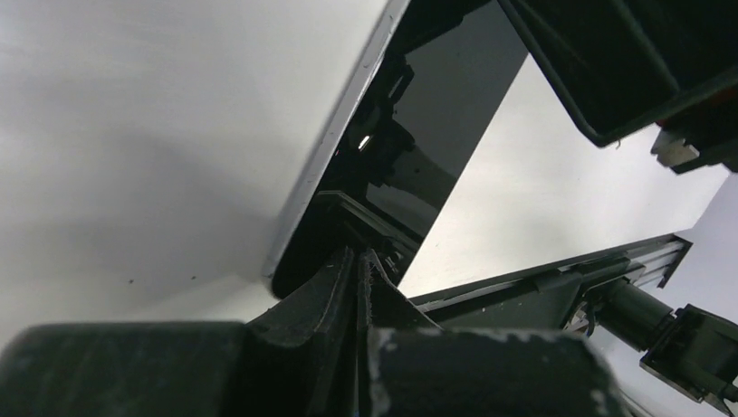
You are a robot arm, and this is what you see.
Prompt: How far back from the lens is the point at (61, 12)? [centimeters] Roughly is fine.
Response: About 8 cm.

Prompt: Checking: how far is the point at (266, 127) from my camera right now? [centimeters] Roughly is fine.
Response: About 12 cm.

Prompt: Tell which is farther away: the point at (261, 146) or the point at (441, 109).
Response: The point at (441, 109).

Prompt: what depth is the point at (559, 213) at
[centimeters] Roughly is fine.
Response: About 28 cm.

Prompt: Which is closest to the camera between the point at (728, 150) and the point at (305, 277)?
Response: The point at (728, 150).

